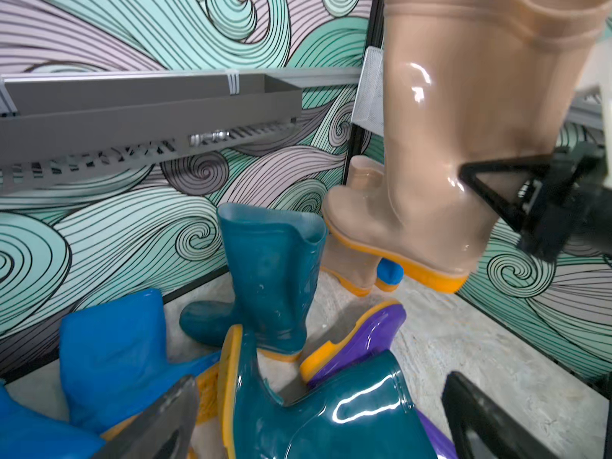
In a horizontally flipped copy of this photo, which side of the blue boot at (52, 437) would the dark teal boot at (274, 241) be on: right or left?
left
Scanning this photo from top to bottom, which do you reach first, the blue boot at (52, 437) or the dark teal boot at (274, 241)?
the dark teal boot
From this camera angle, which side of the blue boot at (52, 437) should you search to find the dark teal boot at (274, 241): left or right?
right
